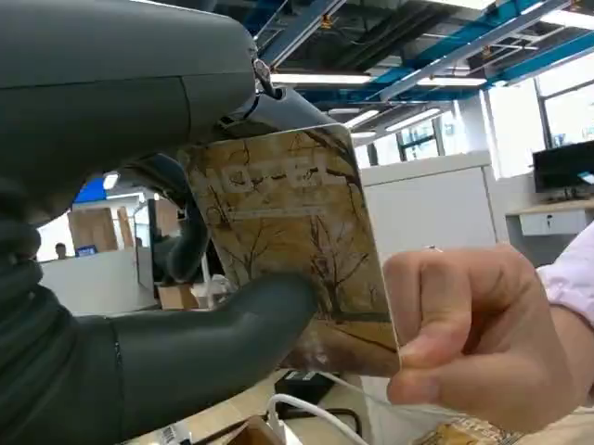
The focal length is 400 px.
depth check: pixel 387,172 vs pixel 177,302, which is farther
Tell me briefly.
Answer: Looks like pixel 177,302.
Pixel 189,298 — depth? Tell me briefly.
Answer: 94.4 cm.
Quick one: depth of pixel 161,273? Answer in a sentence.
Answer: Pixel 161,273 sits about 107.2 cm away.
